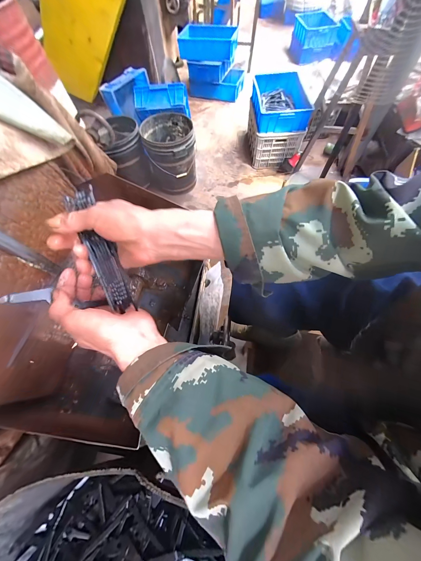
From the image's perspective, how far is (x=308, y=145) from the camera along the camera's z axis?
1.79 m

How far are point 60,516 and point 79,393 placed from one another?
0.19 meters

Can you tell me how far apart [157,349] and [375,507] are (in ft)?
0.70

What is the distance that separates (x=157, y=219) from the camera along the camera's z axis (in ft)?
0.76

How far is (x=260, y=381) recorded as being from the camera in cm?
24.0

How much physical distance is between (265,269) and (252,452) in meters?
0.17

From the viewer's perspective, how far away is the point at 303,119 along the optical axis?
1493 mm

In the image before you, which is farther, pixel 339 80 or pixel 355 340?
pixel 339 80

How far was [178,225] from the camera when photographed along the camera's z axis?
0.24 meters

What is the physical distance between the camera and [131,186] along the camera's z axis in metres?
0.42

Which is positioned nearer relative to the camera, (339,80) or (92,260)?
(92,260)

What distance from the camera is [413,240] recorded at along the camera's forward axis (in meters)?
0.19

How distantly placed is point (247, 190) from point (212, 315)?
1.51 metres

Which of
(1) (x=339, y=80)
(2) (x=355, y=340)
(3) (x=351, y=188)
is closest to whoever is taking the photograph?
(3) (x=351, y=188)

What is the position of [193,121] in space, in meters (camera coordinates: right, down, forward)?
(-0.172, -1.676, 2.191)

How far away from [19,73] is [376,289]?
690 millimetres

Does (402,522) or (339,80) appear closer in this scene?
(402,522)

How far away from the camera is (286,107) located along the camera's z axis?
1.75 meters

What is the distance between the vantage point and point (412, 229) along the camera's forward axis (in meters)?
0.19

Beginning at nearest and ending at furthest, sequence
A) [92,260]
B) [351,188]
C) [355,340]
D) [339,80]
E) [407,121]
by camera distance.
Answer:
1. [351,188]
2. [92,260]
3. [355,340]
4. [407,121]
5. [339,80]

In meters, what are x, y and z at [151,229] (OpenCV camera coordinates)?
(-0.064, -0.056, 0.232)

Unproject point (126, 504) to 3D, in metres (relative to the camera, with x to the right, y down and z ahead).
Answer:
(-0.129, 0.342, 0.341)

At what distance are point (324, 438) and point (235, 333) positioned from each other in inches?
21.38
